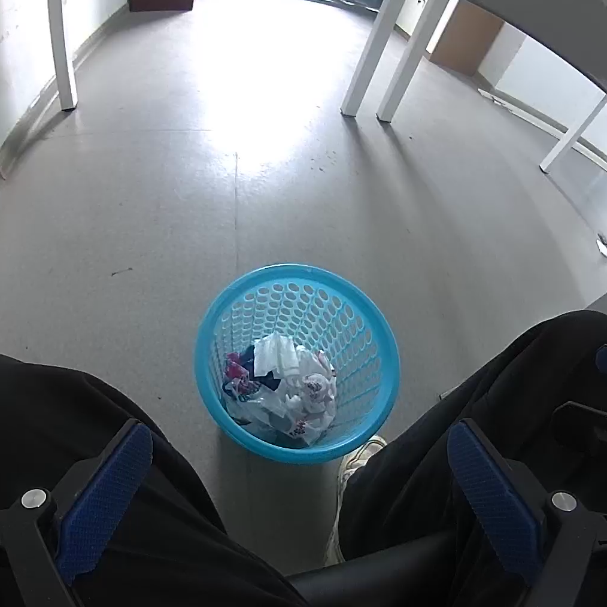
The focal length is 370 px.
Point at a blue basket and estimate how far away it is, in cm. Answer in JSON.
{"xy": [305, 303], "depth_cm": 57.8}
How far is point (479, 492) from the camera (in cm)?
8.5
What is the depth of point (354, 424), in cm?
49.7
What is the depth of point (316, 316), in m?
0.596
